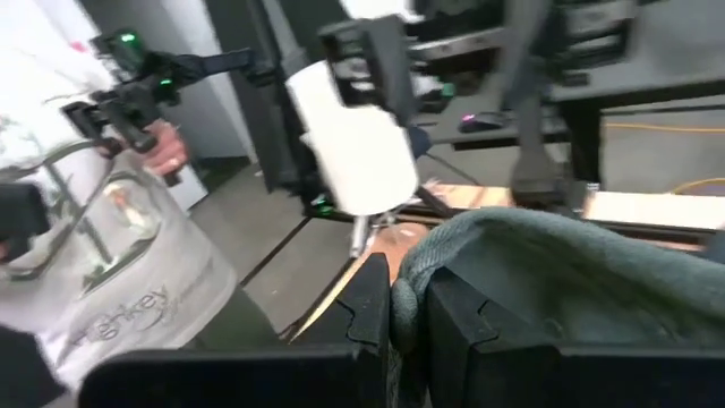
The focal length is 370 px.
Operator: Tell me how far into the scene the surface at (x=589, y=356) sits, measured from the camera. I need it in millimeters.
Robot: That's 35 millimeters.
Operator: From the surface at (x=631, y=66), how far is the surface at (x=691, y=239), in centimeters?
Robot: Roughly 49.3 centimeters.
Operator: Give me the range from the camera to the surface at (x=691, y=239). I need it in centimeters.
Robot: Looks like 58.4 centimeters.
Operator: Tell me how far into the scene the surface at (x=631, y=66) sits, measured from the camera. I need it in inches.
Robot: I'd estimate 34.2 inches.
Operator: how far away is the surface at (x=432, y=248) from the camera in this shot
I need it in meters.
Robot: About 0.100 meters from the camera.
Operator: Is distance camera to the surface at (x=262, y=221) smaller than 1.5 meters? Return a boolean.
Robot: False
